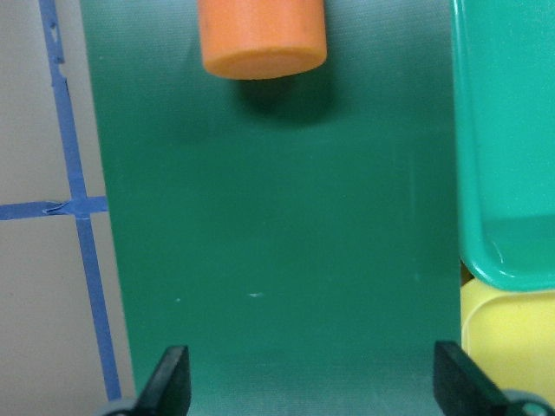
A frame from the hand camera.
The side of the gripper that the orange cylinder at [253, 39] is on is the left.
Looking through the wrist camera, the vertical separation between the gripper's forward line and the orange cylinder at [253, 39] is 113 mm up.
